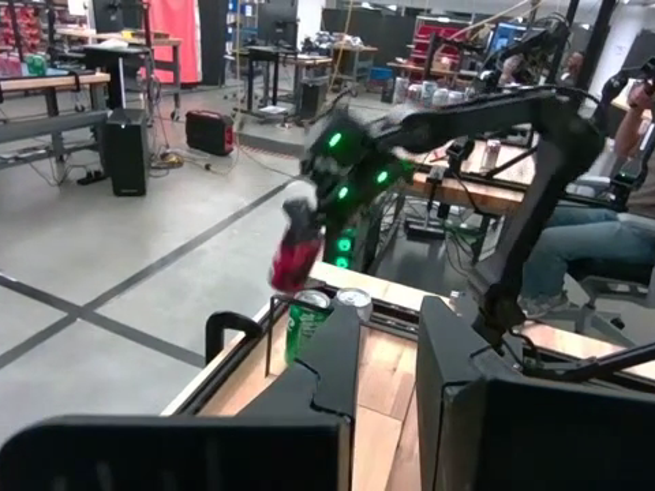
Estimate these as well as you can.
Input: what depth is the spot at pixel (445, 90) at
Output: 2097 mm
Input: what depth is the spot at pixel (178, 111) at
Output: 5211 mm
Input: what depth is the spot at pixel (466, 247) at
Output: 2706 mm
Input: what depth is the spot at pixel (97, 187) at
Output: 3566 mm
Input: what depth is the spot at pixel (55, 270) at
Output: 2442 mm
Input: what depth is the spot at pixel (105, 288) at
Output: 2351 mm
